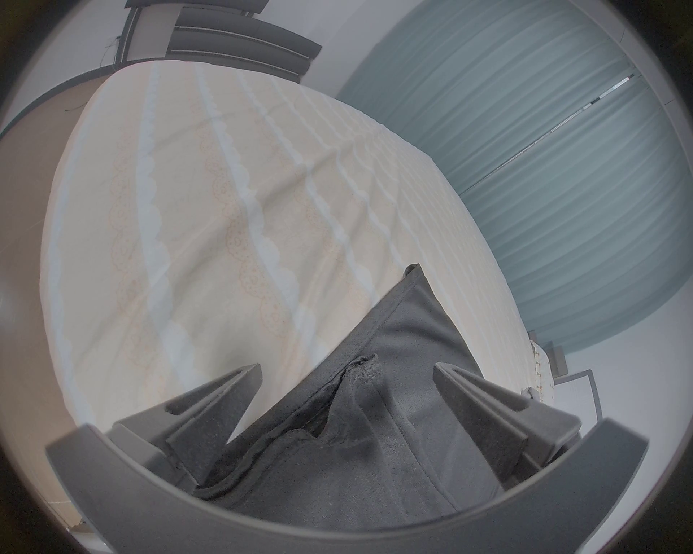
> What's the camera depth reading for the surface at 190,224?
around 9.9 cm
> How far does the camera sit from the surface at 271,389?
around 9.5 cm
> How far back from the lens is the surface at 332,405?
around 10.3 cm
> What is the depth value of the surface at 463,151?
around 110.8 cm
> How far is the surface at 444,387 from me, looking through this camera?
around 7.8 cm
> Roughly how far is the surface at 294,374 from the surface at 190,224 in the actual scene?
around 11.9 cm
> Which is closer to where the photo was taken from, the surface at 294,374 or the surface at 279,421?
the surface at 279,421
